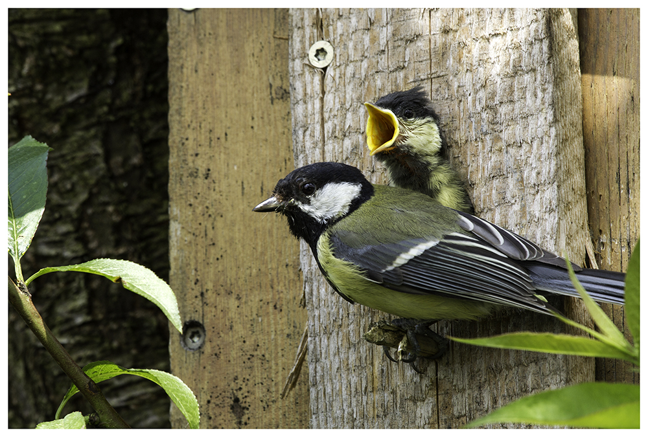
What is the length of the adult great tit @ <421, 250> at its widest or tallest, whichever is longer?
Probably 135 millimetres.
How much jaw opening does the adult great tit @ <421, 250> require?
Maybe 43 millimetres.
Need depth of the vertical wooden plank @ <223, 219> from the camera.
That's 377 millimetres.
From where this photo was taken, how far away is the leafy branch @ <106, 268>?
263 millimetres from the camera.
